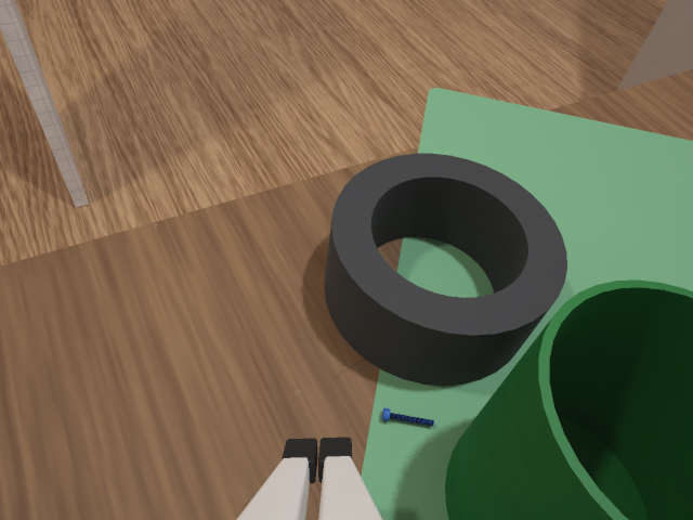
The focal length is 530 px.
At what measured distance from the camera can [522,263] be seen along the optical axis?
253mm

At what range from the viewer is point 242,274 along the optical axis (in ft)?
0.925

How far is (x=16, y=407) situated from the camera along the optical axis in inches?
8.90

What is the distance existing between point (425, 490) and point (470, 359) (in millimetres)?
59

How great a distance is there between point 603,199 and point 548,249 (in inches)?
5.12

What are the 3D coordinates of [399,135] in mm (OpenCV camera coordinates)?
(155, -366, 1556)

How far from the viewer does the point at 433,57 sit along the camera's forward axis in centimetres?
185.0

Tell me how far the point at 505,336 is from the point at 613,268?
13.2 centimetres

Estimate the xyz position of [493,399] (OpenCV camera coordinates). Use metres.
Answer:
(0.053, 0.050, 0.191)

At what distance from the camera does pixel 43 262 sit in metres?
0.273

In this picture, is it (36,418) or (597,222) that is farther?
(597,222)

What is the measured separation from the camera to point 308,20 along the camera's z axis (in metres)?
1.921

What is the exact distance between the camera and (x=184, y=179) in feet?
4.431

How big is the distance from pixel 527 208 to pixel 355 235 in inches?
3.63

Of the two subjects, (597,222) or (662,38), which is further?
(662,38)

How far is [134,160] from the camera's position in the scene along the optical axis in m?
1.373

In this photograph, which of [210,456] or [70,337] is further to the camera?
[70,337]
